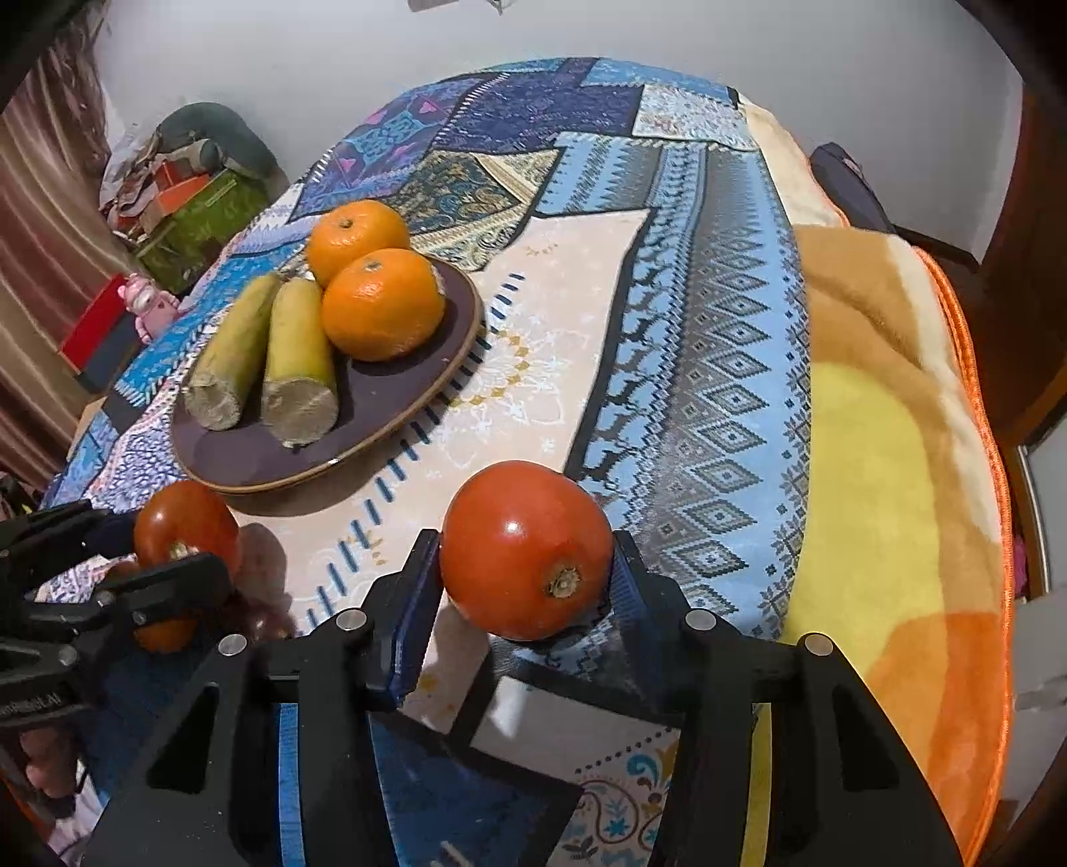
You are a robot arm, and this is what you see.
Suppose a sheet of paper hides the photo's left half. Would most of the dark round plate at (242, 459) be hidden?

Yes.

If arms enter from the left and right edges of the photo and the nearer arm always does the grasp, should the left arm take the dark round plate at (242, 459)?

Yes.

